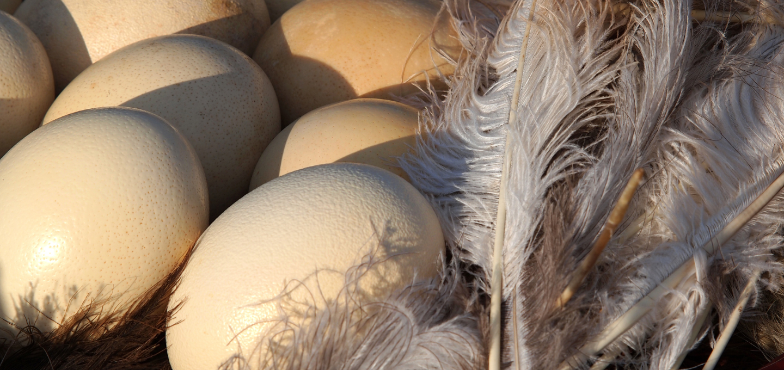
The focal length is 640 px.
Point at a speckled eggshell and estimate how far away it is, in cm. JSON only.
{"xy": [189, 103], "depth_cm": 37.8}
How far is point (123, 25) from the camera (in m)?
0.444
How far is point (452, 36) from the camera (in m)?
0.453
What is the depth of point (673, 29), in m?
0.348
